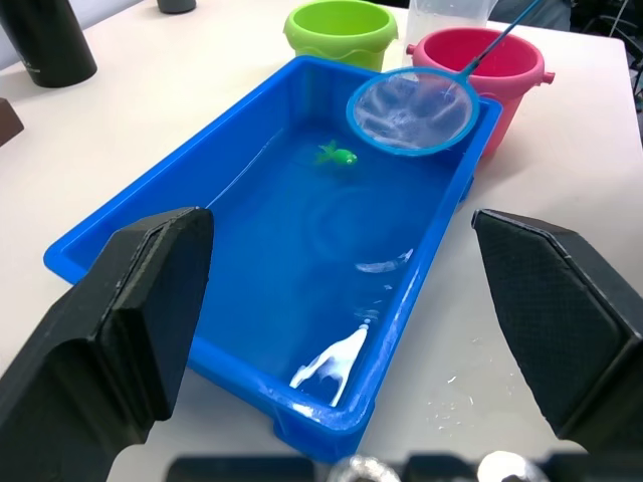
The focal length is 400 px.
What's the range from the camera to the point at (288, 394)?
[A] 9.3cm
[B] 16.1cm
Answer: [B] 16.1cm
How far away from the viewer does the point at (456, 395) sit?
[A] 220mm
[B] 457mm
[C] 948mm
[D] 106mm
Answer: [A] 220mm
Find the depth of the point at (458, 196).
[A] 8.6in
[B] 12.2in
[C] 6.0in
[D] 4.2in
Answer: [A] 8.6in
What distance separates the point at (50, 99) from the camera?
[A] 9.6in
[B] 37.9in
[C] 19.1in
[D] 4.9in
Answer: [C] 19.1in
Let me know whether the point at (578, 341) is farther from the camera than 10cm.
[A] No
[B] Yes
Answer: [A] No
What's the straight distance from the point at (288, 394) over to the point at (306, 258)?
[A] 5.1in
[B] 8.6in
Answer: [A] 5.1in
